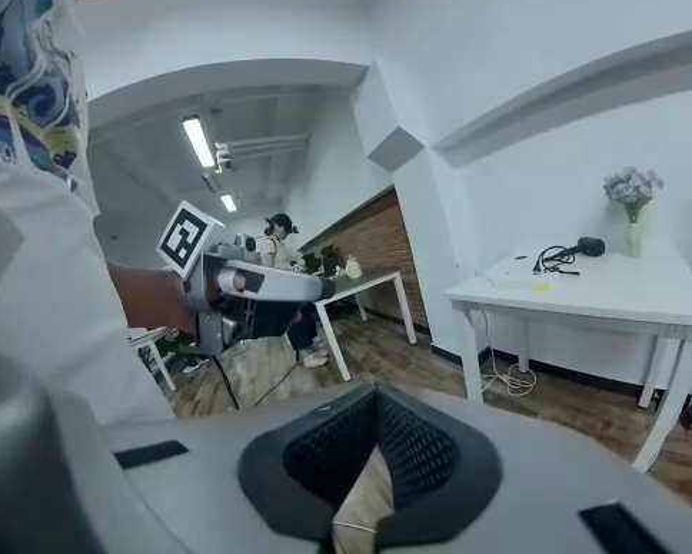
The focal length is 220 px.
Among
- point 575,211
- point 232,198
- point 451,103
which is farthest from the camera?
point 232,198

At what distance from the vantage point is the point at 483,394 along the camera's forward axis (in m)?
1.070

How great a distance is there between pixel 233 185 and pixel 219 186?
1.913 feet

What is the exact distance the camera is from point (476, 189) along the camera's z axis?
1.122m

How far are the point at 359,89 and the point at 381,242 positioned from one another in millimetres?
1539

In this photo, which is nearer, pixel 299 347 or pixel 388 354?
pixel 388 354

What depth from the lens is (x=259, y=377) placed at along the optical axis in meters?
2.360

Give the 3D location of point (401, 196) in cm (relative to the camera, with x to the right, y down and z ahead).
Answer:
(41.1, -62.0, 156.0)

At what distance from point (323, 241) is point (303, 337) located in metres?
2.548

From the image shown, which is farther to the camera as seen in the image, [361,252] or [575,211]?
[361,252]

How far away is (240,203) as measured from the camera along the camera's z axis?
5.890m

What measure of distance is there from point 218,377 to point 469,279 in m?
3.158

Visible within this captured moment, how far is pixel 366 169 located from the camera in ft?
6.674

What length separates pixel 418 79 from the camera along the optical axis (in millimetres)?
1034

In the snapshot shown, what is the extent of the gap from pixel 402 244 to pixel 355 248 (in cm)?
115.9

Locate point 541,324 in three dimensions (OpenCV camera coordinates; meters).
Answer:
(1.112, 0.283, 0.927)

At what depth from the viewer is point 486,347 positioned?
1.342 metres

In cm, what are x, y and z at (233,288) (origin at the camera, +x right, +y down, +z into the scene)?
(-11.6, 1.2, 21.7)

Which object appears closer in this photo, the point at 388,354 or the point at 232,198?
the point at 388,354

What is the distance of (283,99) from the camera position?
260.6cm

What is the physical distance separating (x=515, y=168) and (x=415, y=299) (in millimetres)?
1516

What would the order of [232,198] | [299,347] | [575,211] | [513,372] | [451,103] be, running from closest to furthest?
[575,211], [451,103], [513,372], [299,347], [232,198]

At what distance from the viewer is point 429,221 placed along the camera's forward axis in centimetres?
134.4
